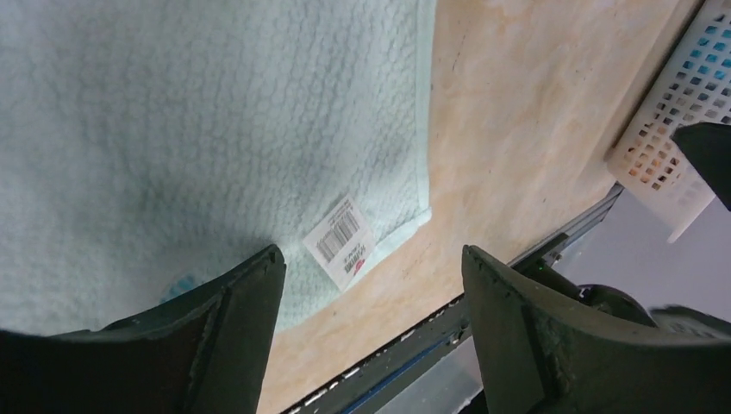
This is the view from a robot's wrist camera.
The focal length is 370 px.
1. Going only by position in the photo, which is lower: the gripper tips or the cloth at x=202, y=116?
The gripper tips are lower in the photo.
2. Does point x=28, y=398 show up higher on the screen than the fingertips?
No.
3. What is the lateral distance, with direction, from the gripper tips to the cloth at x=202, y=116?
Approximately 4.9 centimetres left.
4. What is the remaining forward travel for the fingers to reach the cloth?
The cloth is 0.8 centimetres ahead.
